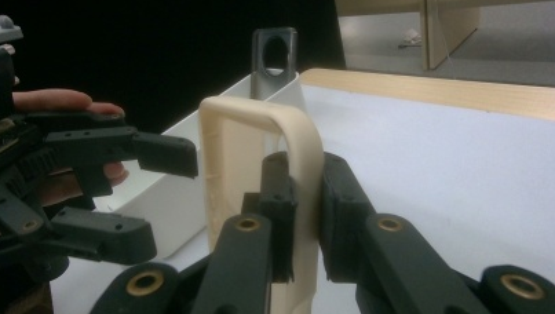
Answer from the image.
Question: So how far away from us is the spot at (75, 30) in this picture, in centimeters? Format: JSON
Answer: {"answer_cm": 77.2}

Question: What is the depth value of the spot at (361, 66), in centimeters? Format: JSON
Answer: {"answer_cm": 206.6}

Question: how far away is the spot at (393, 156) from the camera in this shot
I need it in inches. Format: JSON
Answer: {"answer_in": 13.7}

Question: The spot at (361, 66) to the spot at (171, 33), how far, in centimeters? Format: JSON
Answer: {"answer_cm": 147.2}

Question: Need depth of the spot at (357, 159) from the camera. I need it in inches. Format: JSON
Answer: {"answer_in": 14.3}

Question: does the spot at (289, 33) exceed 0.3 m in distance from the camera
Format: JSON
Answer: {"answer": true}

